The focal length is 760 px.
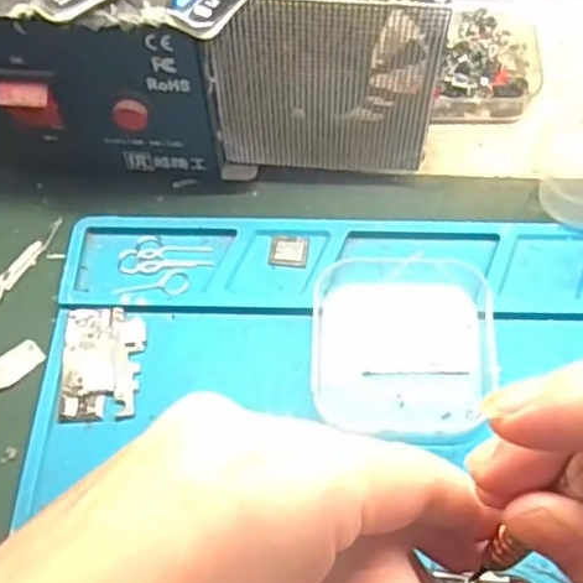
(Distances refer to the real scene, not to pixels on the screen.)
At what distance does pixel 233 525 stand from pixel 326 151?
20.1cm

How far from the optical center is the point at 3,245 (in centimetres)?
31.6

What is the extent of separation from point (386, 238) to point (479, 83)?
8.8cm

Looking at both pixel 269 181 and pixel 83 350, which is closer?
pixel 83 350

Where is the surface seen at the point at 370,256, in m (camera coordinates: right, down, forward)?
(0.031, -0.013, 0.297)

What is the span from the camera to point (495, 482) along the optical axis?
0.523 ft

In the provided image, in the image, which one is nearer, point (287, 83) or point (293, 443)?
point (293, 443)

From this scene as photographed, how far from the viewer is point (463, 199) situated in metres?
0.315

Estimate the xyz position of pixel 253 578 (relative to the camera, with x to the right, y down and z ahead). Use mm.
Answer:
(-7, 52, 136)

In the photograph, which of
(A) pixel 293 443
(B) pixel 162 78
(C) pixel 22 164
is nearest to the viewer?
(A) pixel 293 443

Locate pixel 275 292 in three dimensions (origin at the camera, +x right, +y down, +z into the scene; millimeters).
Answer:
(-6, 1, 291)

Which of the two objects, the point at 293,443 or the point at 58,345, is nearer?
the point at 293,443

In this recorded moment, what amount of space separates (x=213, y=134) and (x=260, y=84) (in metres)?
0.031

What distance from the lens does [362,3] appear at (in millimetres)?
247

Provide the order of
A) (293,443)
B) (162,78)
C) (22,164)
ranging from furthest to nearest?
(22,164) → (162,78) → (293,443)

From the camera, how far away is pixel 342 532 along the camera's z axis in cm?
14.7

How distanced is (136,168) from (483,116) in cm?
15.2

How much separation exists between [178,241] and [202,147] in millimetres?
38

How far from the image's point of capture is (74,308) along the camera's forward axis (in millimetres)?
290

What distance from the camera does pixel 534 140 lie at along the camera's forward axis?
1.085 ft

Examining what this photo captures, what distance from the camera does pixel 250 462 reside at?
14.5cm

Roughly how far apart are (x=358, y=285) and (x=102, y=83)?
11.6cm

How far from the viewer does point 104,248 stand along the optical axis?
0.305 m
